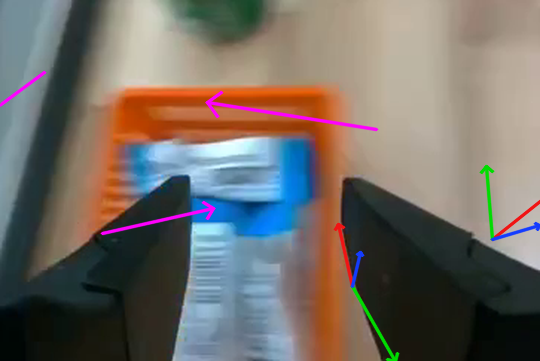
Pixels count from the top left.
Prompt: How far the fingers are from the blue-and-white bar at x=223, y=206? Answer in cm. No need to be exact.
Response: 13 cm

